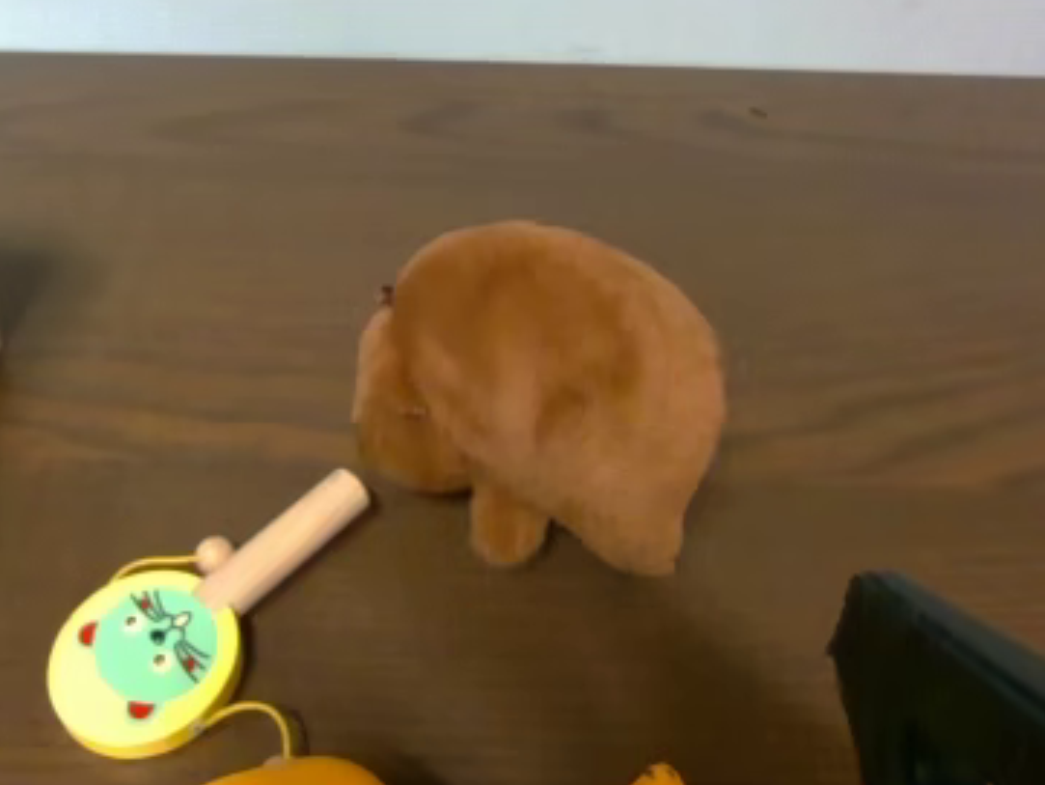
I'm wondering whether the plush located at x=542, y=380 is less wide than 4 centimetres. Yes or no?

no

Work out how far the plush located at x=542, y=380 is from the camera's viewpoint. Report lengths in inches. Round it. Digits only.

10

